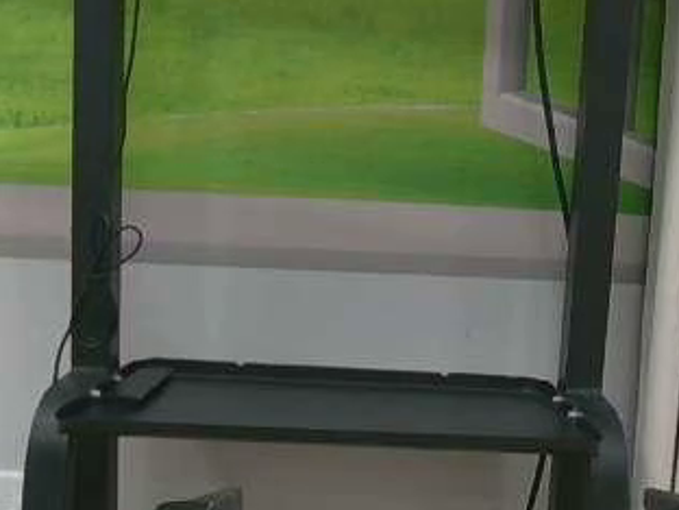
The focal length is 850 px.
The depth of the point at (427, 498) is 103.7 cm.
Measured point to point, the point at (368, 463) and the point at (575, 221) are 38.8 cm apart.
In this image, the depth of the point at (368, 463) is roughly 102.8 cm.
In the real scene, the point at (299, 349) and the point at (338, 360) are separated by 4.9 cm, point to point.
From the viewpoint of this photo, the point at (299, 349) is 102.4 cm away.
From where the picture was taken, the point at (388, 317) is about 102.1 cm away.
In this photo, of the point at (575, 221) and the point at (275, 330), the more distant one is the point at (275, 330).
